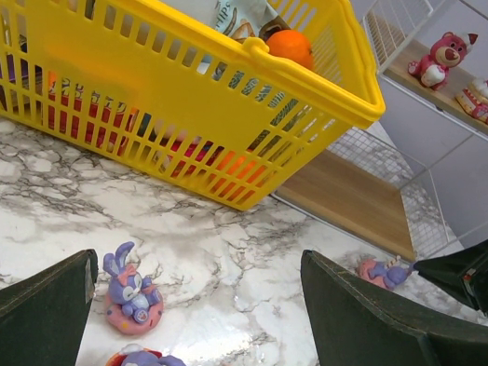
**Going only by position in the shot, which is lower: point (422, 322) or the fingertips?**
point (422, 322)

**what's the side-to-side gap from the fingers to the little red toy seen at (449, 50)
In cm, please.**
right 27.7

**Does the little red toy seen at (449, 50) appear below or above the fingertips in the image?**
above

